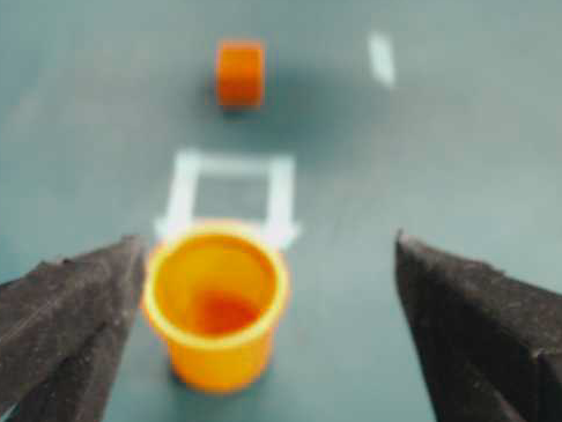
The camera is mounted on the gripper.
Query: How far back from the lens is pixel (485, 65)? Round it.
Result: roughly 50 cm
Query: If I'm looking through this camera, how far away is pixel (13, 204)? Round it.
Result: roughly 40 cm
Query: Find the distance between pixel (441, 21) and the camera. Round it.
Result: roughly 53 cm
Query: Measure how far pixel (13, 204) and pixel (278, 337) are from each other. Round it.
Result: roughly 16 cm
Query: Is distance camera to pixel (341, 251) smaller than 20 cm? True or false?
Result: false
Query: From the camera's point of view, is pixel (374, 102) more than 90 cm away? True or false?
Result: false
